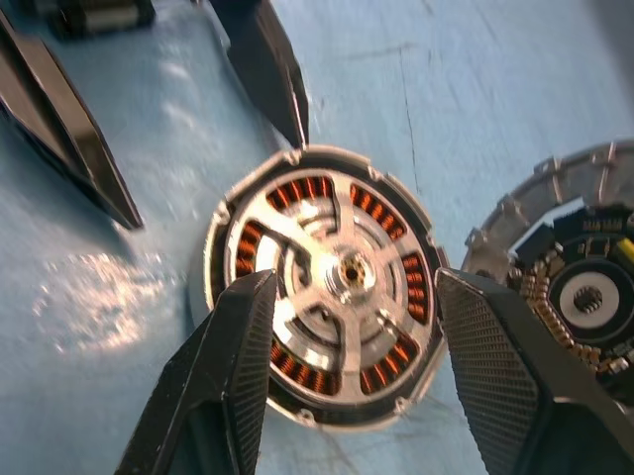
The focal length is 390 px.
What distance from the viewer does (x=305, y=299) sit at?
13.1 cm

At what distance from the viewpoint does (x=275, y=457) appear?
0.133 metres

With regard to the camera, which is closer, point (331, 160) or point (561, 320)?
point (561, 320)

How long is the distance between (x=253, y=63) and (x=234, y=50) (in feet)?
0.037

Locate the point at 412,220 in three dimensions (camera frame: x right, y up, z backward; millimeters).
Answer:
(40, 8, -160)

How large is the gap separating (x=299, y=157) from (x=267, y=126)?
38 millimetres

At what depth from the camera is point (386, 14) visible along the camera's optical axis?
0.819ft

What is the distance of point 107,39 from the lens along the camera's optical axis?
0.150 metres

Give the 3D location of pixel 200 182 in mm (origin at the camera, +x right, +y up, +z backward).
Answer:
(-44, 22, -151)

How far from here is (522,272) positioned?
13.1 centimetres

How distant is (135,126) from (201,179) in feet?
0.102

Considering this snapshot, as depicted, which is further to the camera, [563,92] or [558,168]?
[563,92]

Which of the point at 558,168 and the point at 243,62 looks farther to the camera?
the point at 243,62

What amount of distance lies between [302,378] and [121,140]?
0.106 meters

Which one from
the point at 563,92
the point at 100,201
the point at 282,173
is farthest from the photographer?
the point at 563,92

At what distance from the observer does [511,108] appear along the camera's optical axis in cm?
30.1

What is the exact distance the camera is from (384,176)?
0.523 ft

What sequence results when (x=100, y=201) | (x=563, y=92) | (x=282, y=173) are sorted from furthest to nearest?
(x=563, y=92) > (x=282, y=173) > (x=100, y=201)

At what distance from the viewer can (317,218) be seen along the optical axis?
0.146 meters

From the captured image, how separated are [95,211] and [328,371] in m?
0.095

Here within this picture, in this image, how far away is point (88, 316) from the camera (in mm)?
123

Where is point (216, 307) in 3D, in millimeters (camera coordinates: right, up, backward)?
(-20, -14, -80)

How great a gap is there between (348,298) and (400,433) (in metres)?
0.069
